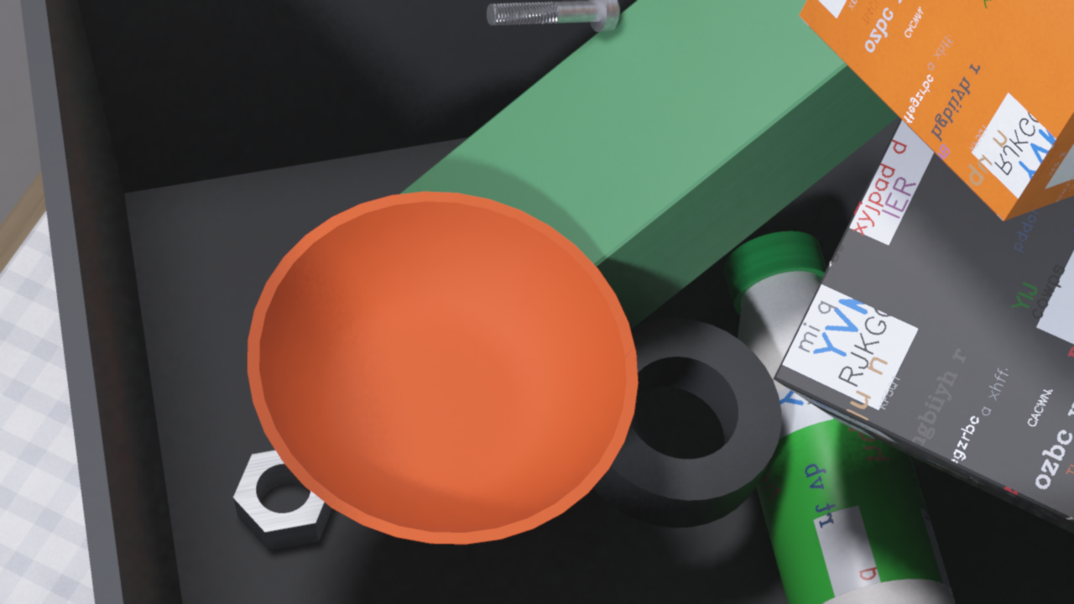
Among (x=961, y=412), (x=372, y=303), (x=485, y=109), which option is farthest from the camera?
(x=485, y=109)

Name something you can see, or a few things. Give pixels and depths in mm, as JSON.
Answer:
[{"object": "bolt", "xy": [557, 13], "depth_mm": 702}]

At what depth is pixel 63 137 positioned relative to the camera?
1.898 ft

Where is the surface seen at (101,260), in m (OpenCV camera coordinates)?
(-0.108, -0.010, 0.645)

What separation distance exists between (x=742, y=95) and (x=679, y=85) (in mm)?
19

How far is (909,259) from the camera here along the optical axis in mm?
656

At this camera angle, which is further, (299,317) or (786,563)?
(786,563)

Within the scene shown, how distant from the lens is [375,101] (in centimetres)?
81.0

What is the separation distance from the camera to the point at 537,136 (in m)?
0.71

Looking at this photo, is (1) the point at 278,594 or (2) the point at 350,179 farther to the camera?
(2) the point at 350,179

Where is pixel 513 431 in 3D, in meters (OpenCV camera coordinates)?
(-0.006, 0.034, 0.680)

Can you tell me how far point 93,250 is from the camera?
61.8cm

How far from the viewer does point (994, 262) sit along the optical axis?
64.9cm

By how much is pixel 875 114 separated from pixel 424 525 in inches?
6.77

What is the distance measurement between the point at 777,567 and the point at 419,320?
14.4 centimetres

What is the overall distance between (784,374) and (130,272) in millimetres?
222

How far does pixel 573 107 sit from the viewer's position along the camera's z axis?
0.71m

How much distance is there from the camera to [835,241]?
81.9cm
